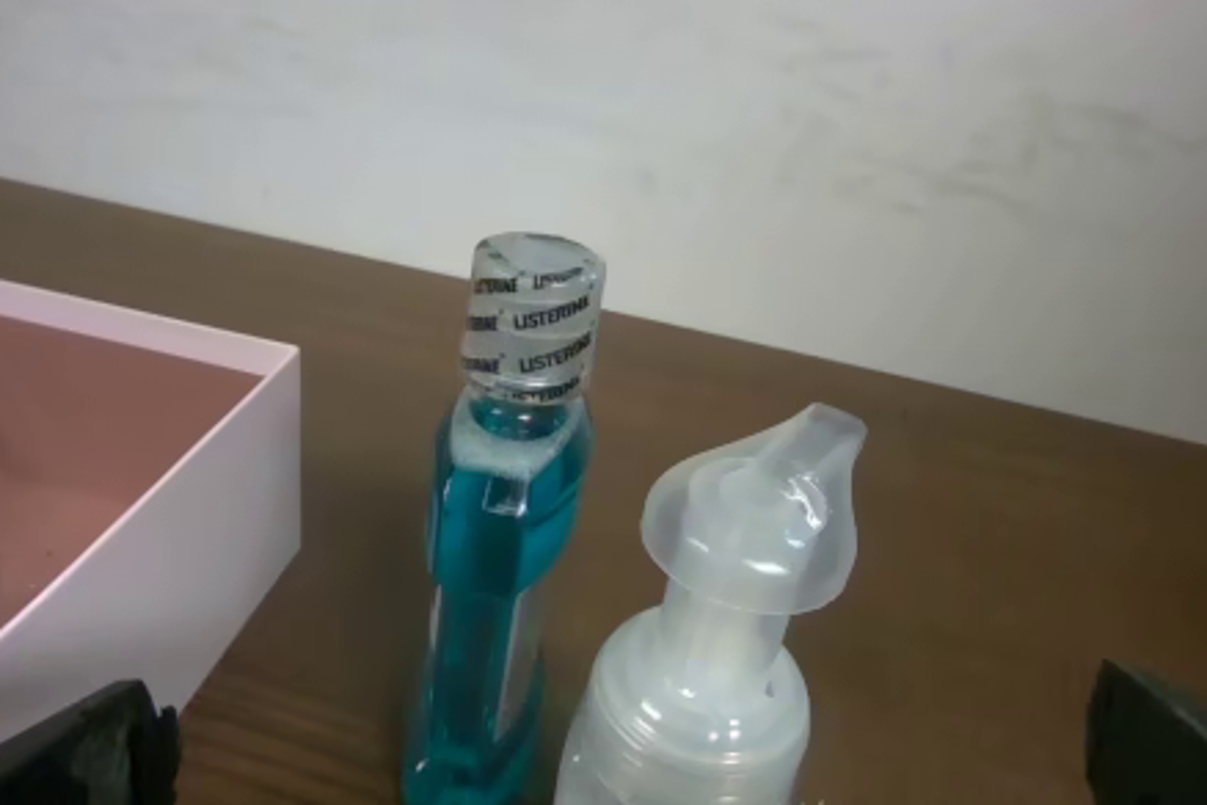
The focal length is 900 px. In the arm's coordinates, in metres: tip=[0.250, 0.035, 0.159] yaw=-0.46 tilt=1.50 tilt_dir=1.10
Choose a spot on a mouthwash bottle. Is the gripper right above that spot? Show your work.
Mouthwash bottle: pixel (516, 434)
Where the gripper would land: below the image
Offset right in the image ≈ -0.013 m
Offset up in the image ≈ 0.116 m
Image right, in the arm's axes = (cos(yaw), sin(yaw)) = (cos(-0.46), sin(-0.46)) = (0.896, -0.444)
Image up, in the arm's axes = (-sin(yaw), cos(yaw)) = (0.444, 0.896)
Move = offset right * image right + offset up * image up = -0.013 * (0.896, -0.444) + 0.116 * (0.444, 0.896) = (0.040, 0.110) m
Goal = tip + move = (0.250, 0.035) + (0.040, 0.110) = (0.290, 0.145) m
Length of the move = sqrt(0.040^2 + 0.110^2) = 0.117 m
Lined up (within 0.02 m)? 0.117 >= 0.02, so no
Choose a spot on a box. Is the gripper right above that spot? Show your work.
Box: pixel (97, 414)
Where the gripper would land: below the image
Offset right in the image ≈ -0.177 m
Offset up in the image ≈ 0.236 m
Image right, in the arm's axes = (cos(yaw), sin(yaw)) = (cos(-0.46), sin(-0.46)) = (0.896, -0.444)
Image up, in the arm's axes = (-sin(yaw), cos(yaw)) = (0.444, 0.896)
Move = offset right * image right + offset up * image up = -0.177 * (0.896, -0.444) + 0.236 * (0.444, 0.896) = (-0.054, 0.290) m
Goal = tip + move = (0.250, 0.035) + (-0.054, 0.290) = (0.196, 0.325) m
Length of the move = sqrt((-0.054)^2 + 0.290^2) = 0.295 m
Lined up (within 0.02 m)? 0.295 >= 0.02, so no
